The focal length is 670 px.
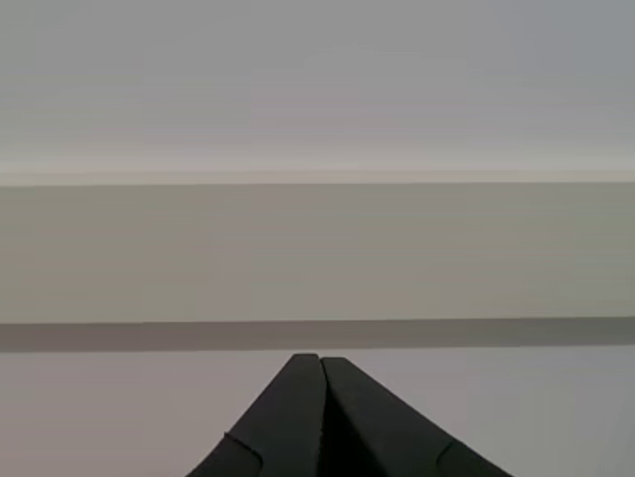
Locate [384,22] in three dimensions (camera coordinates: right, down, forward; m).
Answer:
(0.026, -0.086, 0.273)

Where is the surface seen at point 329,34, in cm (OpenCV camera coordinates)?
(0.4, -8.3, 27.7)

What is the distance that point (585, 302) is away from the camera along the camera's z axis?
0.303 meters

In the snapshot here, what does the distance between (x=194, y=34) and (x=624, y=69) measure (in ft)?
0.569

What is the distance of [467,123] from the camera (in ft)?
0.929

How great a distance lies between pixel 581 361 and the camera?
32.1 centimetres

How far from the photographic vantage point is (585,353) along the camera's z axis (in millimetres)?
319

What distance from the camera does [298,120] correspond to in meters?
0.291

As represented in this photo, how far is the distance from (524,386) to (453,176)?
0.367ft

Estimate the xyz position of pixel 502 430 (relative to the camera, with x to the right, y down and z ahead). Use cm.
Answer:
(9.1, 9.5, 33.5)

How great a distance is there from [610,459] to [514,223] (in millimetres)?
137

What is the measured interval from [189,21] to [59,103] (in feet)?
0.246

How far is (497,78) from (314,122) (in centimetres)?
7.6

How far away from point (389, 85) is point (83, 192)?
0.150 metres

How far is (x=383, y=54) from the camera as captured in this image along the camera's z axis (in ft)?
0.909

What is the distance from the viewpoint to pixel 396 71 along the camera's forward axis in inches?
10.96

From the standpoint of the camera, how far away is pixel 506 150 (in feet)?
0.936

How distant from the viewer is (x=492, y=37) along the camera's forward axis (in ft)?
0.891
